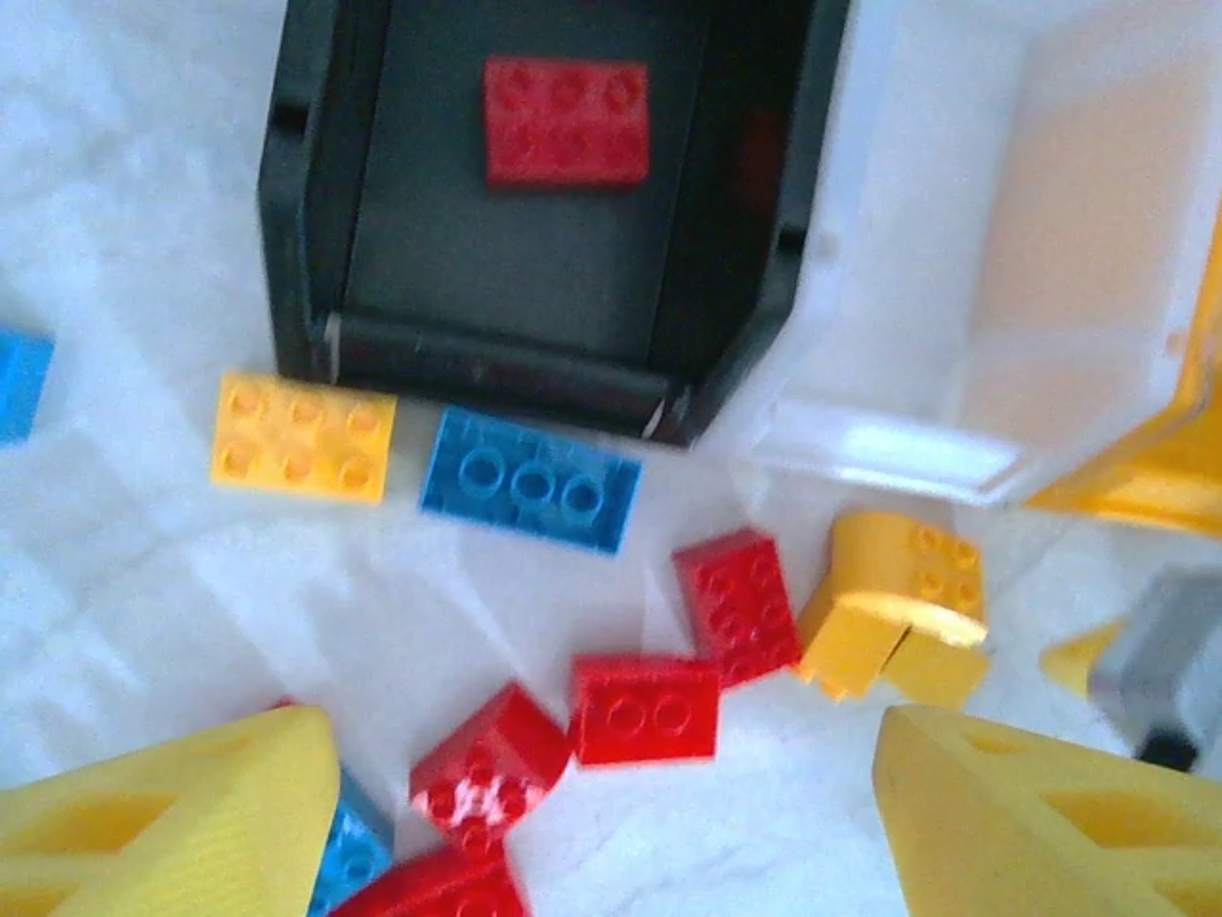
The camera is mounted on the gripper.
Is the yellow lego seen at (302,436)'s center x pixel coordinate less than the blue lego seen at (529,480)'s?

Yes.

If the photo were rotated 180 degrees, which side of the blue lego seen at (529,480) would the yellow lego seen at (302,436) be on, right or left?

Right.

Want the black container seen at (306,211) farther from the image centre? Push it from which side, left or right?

Right.

